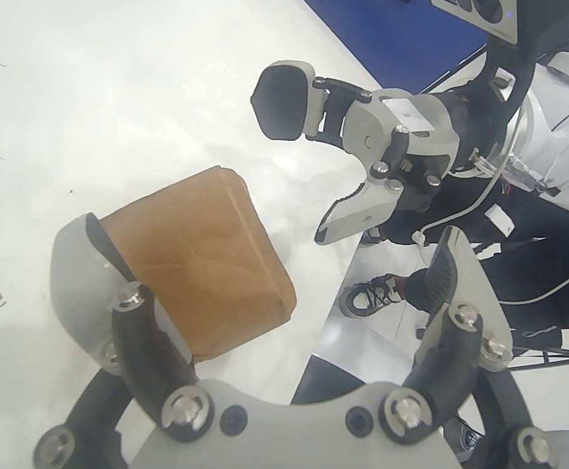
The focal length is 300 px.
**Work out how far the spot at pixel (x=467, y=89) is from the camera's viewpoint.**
18.9 cm.

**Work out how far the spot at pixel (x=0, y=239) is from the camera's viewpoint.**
18.2 cm.

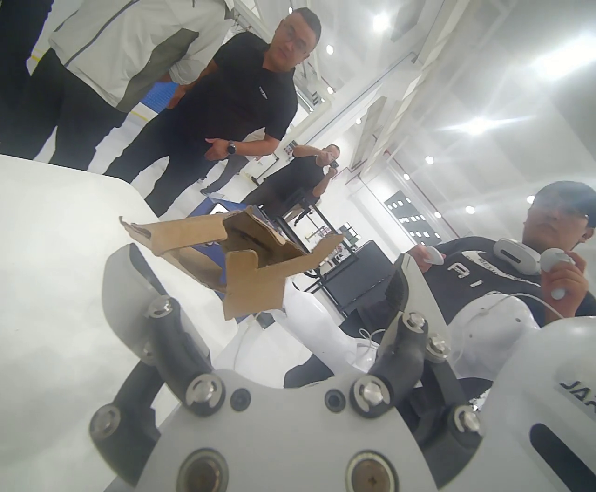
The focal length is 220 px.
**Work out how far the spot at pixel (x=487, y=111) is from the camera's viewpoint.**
396.5 cm.

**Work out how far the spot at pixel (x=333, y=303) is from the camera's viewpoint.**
482.0 cm.

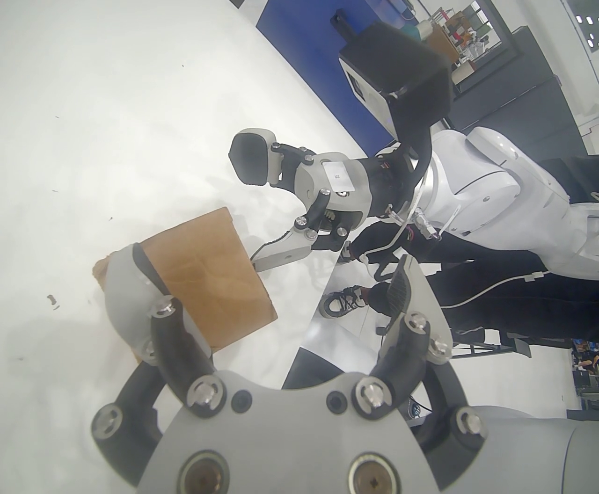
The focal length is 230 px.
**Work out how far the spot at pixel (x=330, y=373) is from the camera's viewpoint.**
64.1 cm.

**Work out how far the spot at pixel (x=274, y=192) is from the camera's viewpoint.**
30.8 cm.

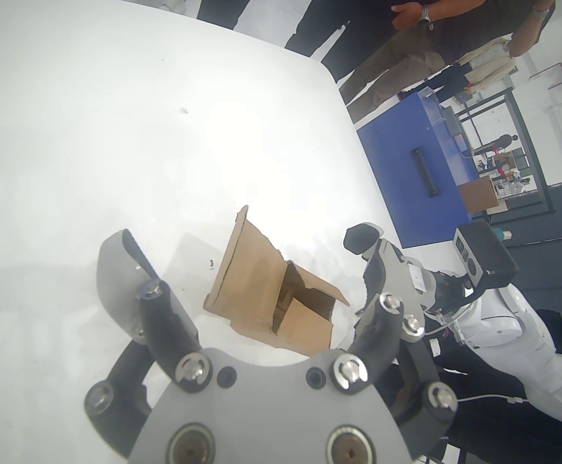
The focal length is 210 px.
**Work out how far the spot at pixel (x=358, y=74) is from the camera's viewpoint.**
114.6 cm.

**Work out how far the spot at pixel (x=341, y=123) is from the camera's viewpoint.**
53.7 cm.

